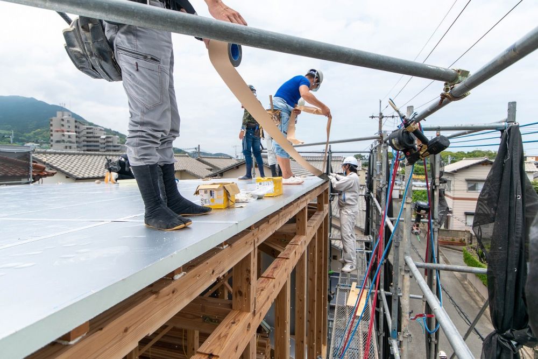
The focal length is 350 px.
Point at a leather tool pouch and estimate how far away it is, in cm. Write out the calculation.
Location: (91, 49)
Opposite edges: (73, 20), (112, 81)
Size in the image = √((112 − 73)² + (81 − 20)²) = 72 px
Actual size ≈ 30.2 cm
Depth = focal length × actual size / size in the image = 350 × 30.2 / 72 = 146.8 cm
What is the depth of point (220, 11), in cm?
132.1
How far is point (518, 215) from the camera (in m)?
1.64
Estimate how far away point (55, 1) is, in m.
0.90
